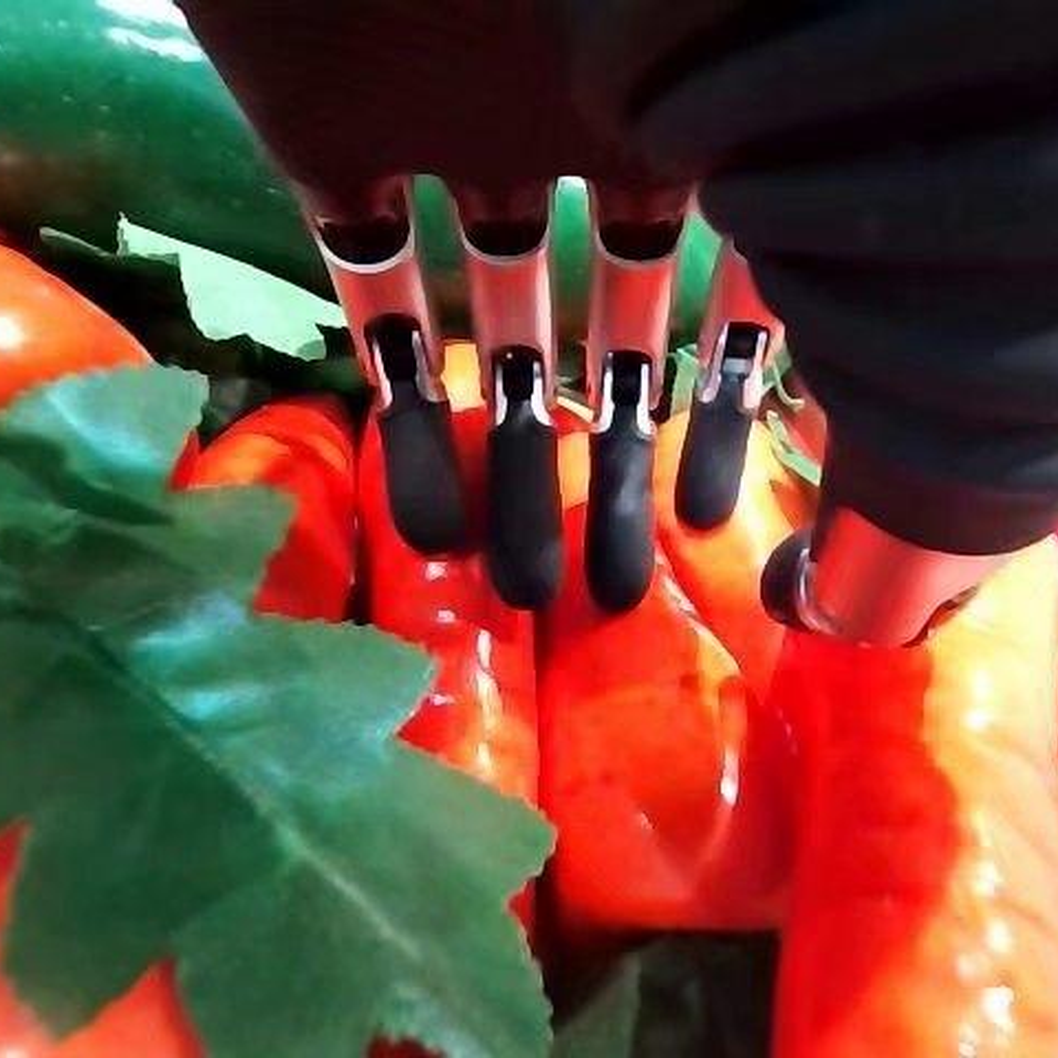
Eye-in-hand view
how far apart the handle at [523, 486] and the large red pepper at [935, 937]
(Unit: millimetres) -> ~85 millimetres
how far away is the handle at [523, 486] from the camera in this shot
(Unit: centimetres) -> ~11.5 centimetres
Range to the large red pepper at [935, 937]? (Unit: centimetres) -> ~8.0 centimetres
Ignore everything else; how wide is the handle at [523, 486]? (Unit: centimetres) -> ~1.1 centimetres
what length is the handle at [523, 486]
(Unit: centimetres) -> ~4.6 centimetres
